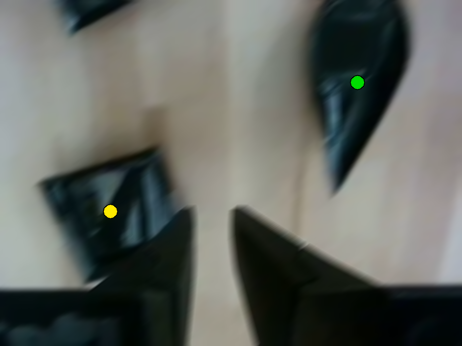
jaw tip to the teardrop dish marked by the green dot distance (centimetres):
9.9
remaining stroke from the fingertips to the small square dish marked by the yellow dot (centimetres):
5.2
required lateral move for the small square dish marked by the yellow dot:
left
